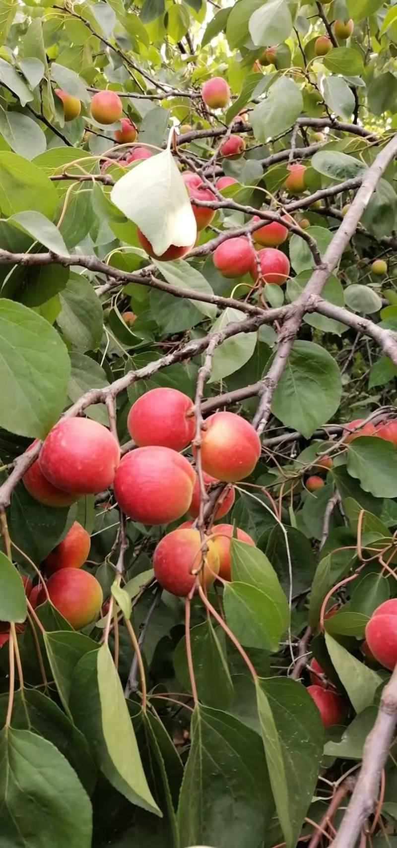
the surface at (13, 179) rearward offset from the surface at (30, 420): 0.097 m
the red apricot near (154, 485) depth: 0.487 m
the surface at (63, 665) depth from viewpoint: 0.490 m
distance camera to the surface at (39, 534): 0.555 m
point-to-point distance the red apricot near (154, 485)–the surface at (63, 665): 0.119 m
